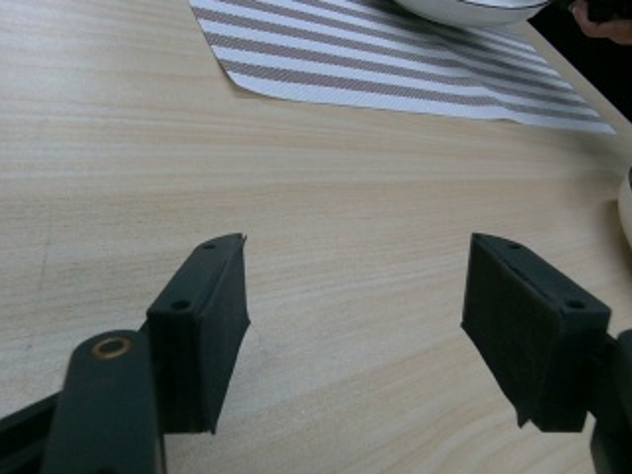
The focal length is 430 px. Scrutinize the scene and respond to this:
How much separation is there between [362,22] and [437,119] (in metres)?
0.102

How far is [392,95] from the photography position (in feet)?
0.887

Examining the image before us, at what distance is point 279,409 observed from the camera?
0.124m

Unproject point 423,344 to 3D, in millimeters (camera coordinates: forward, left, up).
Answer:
(162, -41, -41)

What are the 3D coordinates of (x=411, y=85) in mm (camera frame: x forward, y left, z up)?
(292, -66, 104)

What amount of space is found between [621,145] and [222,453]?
495mm

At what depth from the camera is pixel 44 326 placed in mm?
110

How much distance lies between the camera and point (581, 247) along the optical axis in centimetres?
26.5

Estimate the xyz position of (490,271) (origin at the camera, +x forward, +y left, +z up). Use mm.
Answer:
(92, -38, -8)

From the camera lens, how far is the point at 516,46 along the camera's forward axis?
0.480m

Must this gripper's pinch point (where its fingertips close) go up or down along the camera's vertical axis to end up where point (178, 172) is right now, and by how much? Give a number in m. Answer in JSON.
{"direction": "up", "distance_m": 0.031}

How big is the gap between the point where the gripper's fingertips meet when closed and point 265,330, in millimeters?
42

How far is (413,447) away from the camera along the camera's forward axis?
0.441 feet

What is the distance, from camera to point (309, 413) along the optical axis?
0.415ft

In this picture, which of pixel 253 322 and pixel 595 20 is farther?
pixel 595 20

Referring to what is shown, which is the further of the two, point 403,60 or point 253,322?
point 403,60

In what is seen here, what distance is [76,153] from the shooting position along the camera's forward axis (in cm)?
14.4

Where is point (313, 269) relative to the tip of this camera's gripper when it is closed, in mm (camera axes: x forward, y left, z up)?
(46, 13, -5)

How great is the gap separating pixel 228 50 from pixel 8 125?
11.3 cm

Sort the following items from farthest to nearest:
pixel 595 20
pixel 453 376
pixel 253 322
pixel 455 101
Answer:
pixel 595 20, pixel 455 101, pixel 453 376, pixel 253 322

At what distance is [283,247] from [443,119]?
178 millimetres

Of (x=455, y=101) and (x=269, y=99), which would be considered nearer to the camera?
(x=269, y=99)

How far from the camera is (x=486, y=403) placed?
0.158 m

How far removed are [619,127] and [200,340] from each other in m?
0.559

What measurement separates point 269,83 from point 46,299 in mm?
148

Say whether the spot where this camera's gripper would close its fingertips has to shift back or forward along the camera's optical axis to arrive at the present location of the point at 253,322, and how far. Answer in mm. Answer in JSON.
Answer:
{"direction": "forward", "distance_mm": 23}

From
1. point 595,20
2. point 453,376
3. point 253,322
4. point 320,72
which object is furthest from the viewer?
point 595,20
